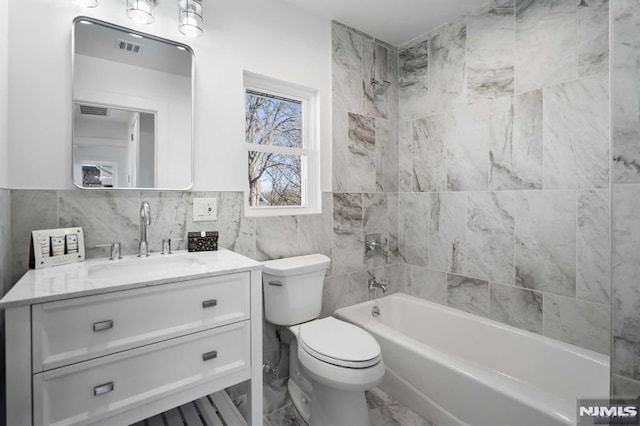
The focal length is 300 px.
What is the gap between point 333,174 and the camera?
222 centimetres

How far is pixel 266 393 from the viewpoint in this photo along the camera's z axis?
1875mm

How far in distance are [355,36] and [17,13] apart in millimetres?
1969

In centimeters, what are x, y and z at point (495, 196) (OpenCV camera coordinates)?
(118, -11, 200)

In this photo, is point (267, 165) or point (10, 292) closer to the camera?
point (10, 292)

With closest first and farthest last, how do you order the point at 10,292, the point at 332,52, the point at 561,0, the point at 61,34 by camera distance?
the point at 10,292 → the point at 61,34 → the point at 561,0 → the point at 332,52

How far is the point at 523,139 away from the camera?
73.2 inches

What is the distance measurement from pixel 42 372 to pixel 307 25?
7.49 feet

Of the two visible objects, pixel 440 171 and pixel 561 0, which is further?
pixel 440 171

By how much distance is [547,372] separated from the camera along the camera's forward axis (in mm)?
1669

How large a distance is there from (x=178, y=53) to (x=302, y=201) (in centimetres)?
118

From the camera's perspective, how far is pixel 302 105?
2.22 meters

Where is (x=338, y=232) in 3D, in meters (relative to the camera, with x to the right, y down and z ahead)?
(0.14, 0.15, 2.25)

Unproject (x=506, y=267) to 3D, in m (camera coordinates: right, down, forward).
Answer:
(1.22, 0.36, 1.95)

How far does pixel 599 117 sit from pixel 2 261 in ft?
9.14

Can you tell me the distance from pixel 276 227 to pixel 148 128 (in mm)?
898

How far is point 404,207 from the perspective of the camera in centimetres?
257

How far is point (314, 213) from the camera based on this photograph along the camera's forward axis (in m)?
2.14

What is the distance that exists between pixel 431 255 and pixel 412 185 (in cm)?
60

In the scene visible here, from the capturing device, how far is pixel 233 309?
1239 mm

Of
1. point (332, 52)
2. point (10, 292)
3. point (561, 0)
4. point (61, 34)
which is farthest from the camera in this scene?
point (332, 52)

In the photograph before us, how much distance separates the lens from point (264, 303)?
1822 millimetres

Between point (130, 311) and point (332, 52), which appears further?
point (332, 52)
